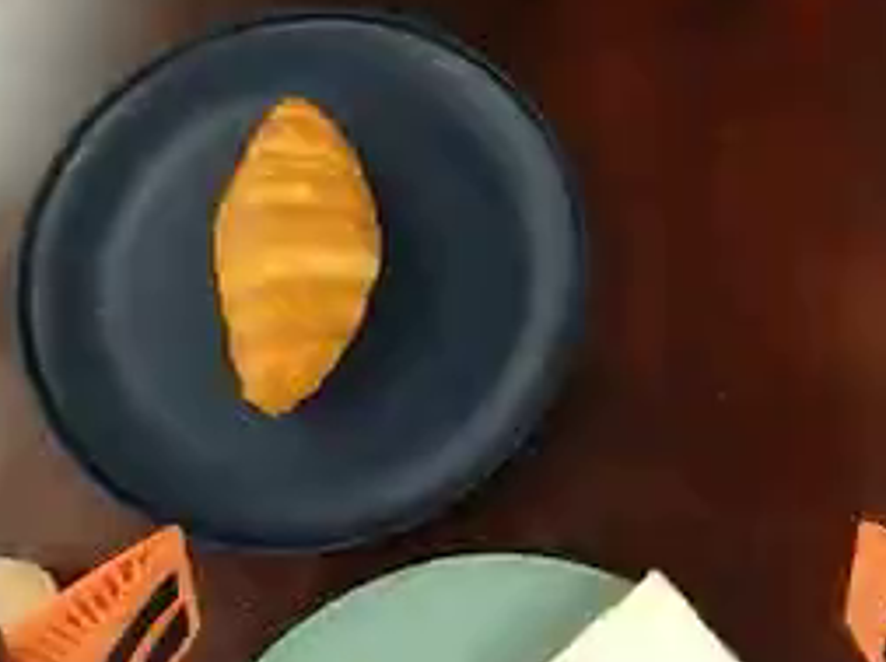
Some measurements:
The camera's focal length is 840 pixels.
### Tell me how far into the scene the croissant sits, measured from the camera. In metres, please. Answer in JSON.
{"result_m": 0.342}

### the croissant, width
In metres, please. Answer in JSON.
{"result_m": 0.067}

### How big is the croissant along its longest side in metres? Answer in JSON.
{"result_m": 0.136}

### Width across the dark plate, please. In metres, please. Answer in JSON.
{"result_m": 0.254}

